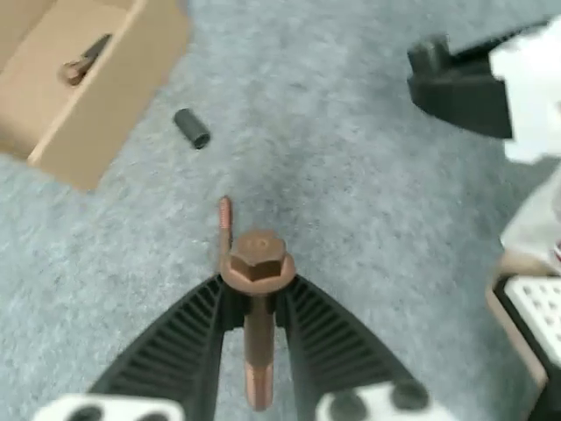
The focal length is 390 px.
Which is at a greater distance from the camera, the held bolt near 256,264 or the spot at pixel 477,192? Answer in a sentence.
I'd go with the spot at pixel 477,192.
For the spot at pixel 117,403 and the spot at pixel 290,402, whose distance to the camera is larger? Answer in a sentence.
The spot at pixel 290,402, it's more distant.
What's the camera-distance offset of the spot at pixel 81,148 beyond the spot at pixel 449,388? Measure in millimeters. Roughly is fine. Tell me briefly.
About 66 millimeters further away.
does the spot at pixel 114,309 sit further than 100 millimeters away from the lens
Yes
